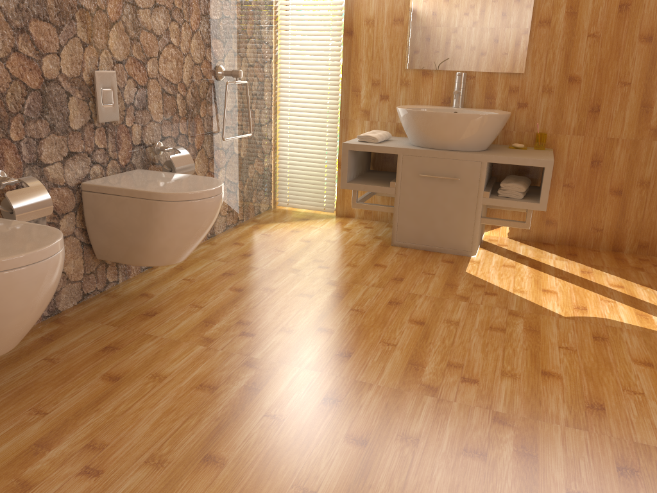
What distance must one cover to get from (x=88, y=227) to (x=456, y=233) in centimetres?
189

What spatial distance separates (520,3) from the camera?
318 cm

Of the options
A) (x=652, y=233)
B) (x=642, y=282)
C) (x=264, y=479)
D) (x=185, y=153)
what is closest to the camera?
(x=264, y=479)

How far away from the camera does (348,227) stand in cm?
366

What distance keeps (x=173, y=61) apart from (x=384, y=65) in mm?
1384

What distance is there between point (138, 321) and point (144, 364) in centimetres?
35

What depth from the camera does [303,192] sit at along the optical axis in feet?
13.0

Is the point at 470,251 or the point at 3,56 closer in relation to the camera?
the point at 3,56

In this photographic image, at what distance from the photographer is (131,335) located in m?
2.13

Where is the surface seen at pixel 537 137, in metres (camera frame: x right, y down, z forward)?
(1.20, -0.62, 3.25)

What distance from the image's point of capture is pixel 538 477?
146cm

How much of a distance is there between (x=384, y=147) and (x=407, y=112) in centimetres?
23

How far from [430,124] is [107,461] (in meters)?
2.28

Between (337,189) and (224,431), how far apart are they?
2.47 meters

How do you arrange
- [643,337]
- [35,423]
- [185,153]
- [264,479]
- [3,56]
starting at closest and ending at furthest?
[264,479], [35,423], [3,56], [643,337], [185,153]

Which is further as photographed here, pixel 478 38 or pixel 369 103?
pixel 369 103

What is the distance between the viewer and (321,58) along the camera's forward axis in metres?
3.67

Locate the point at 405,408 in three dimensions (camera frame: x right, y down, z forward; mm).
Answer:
(234, 495, 1739)

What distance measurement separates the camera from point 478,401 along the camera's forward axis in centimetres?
179

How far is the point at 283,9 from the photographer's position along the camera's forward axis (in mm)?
3650

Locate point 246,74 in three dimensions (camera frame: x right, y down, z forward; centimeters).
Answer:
(-49, -102, 340)

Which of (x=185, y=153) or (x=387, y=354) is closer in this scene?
(x=387, y=354)

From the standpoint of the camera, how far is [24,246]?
1485mm
